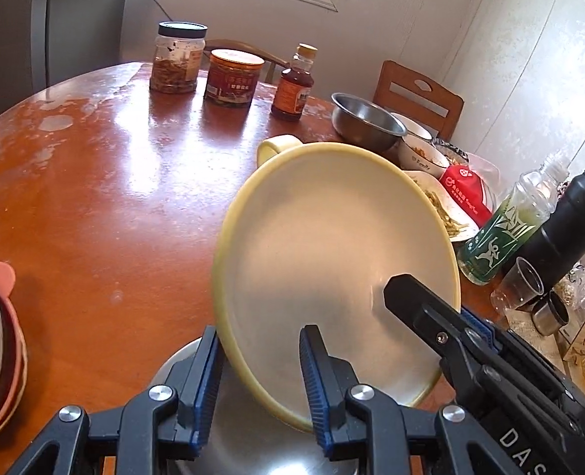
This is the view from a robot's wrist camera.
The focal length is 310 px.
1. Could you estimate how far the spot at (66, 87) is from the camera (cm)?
44.6 cm
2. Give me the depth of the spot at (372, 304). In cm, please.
15.1 cm
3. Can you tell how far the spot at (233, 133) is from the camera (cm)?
46.6 cm
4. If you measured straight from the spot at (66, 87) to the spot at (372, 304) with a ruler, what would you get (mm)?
676 mm
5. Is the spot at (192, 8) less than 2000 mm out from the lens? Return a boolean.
true
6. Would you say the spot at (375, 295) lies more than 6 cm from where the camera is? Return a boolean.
true
